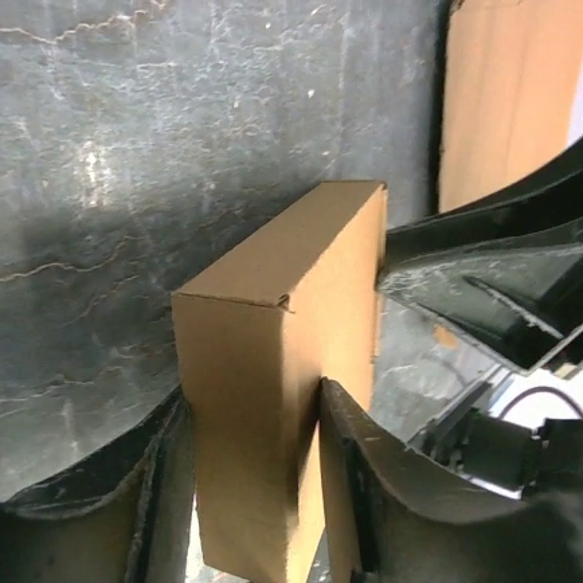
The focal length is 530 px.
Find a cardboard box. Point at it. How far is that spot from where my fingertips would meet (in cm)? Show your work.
Where the fingertips would meet: pixel (256, 392), depth: about 14.9 cm
Cardboard box: pixel (281, 316), depth: about 10.5 cm
Forward = object depth - fingertip depth = 10.5 - 14.9 = -4.4 cm
Right of the fingertips: about 0.6 cm
Down from the fingertips: about -2.1 cm
Straight-line distance = sqrt(forward^2 + right^2 + down^2) = sqrt((-4.4)^2 + 0.6^2 + (-2.1)^2) = 4.9 cm
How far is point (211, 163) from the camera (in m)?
0.165
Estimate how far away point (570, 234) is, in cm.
19.7
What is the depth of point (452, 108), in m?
0.306
